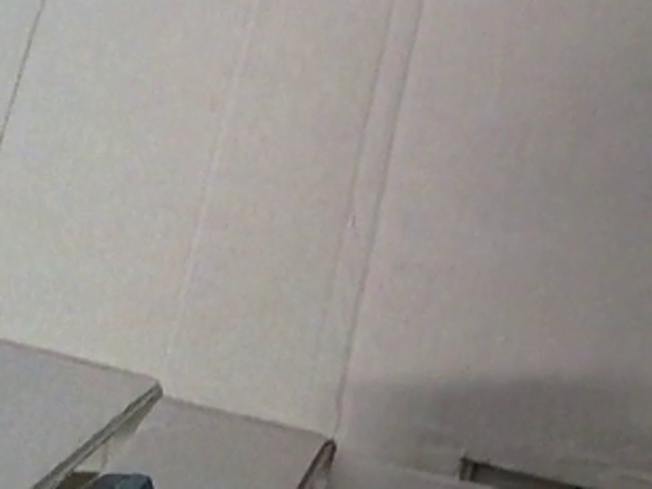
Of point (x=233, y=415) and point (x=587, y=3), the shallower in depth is point (x=587, y=3).
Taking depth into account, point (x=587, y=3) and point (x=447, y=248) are 0.06 meters apart.
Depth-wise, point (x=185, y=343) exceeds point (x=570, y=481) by 0.06 meters.
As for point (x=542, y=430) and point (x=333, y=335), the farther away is point (x=333, y=335).
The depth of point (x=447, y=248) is 0.18 meters.
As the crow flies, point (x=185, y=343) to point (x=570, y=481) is 0.10 meters.
